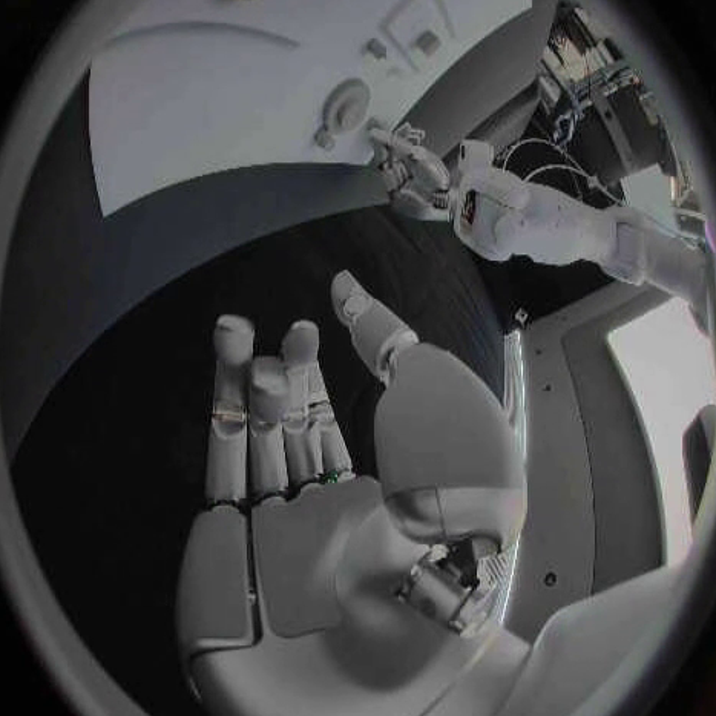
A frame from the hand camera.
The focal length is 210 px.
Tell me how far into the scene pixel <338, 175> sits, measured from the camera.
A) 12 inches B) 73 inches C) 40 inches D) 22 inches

A

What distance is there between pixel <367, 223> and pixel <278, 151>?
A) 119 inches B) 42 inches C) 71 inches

B

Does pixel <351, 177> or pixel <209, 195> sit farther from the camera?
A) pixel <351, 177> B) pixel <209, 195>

A

